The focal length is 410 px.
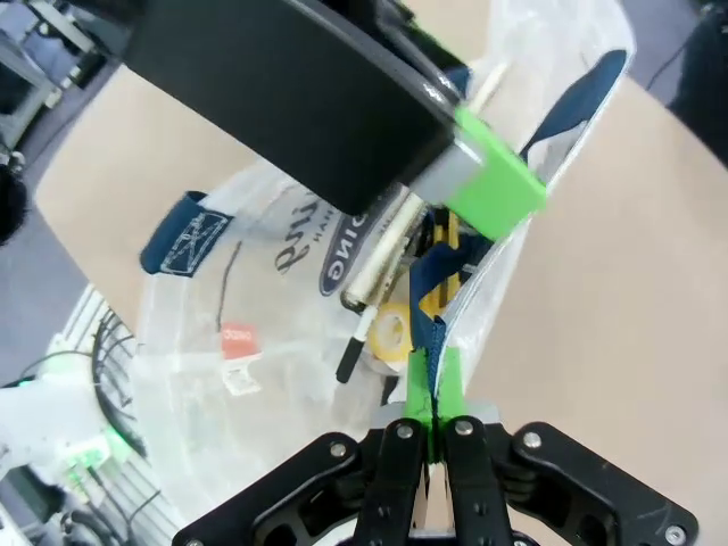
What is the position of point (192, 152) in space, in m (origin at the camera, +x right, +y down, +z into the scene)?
(-0.193, -0.155, 0.444)

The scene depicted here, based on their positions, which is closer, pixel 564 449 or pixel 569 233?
pixel 564 449

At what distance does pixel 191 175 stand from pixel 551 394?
44.5 cm

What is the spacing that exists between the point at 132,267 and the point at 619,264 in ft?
1.736

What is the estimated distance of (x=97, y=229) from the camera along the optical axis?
442 mm

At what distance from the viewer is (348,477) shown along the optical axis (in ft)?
0.317

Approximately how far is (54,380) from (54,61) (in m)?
2.376

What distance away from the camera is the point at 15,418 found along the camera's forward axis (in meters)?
0.400

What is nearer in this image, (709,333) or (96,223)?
(709,333)

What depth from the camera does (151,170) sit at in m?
0.447

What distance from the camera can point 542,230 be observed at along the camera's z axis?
38.6cm

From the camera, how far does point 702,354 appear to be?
13.39 inches

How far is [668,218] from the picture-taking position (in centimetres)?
37.3

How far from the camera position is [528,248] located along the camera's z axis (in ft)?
1.260

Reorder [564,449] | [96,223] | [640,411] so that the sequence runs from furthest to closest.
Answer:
[96,223]
[640,411]
[564,449]

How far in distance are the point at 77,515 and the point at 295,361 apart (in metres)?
0.582

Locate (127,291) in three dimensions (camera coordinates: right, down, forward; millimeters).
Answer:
(-260, 7, 422)

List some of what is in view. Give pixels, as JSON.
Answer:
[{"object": "shopping bag", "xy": [263, 377]}, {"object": "long tan packet", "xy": [381, 274]}]
